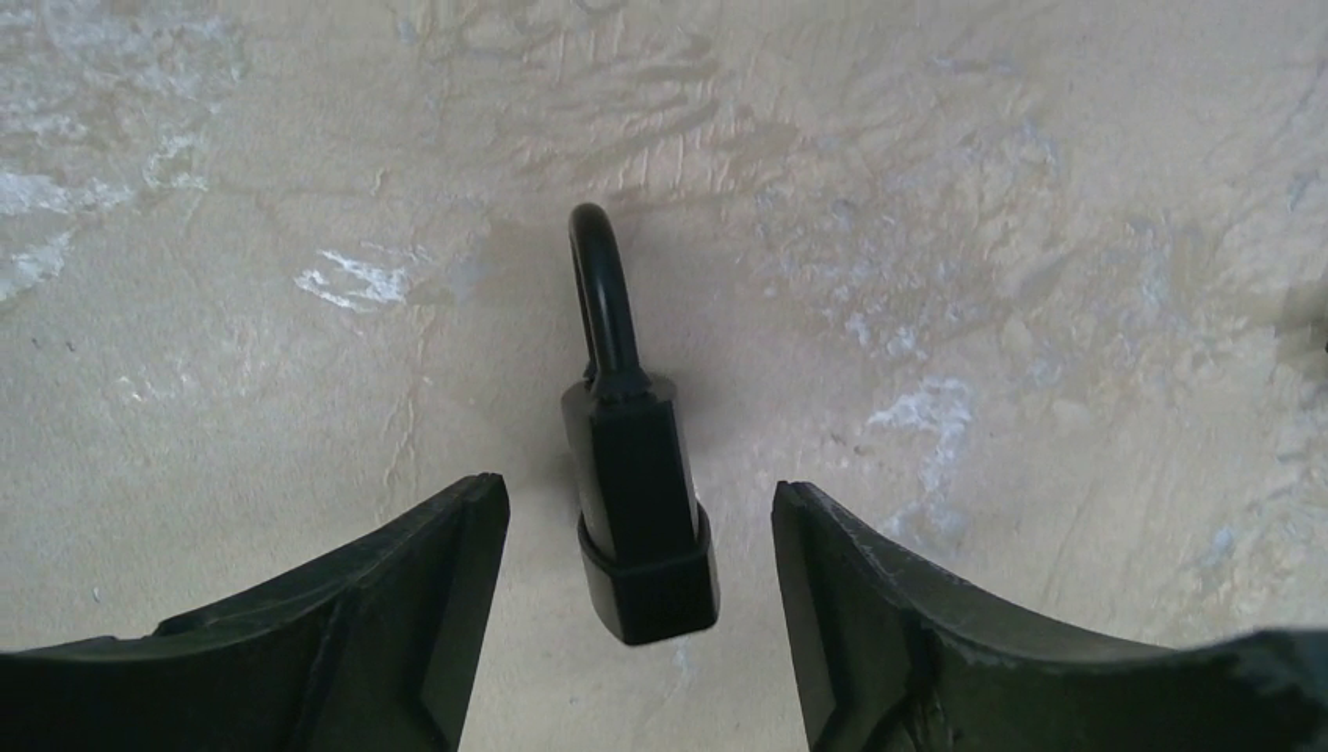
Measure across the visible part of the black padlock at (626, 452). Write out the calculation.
True size ≈ 8.8 cm
Edges: (575, 208), (666, 638)
Size in pixels = √((666 − 575)² + (638 − 208)²) = 440 px
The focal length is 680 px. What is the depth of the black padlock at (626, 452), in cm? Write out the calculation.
Distance = focal length × true size / size in pixels = 680 × 8.8 / 440 = 13.6 cm
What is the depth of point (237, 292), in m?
0.157
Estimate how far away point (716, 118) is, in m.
0.169
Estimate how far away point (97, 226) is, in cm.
14.9
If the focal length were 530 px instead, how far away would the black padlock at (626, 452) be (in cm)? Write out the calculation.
Distance = focal length × true size / size in pixels = 530 × 8.8 / 440 = 10.6 cm
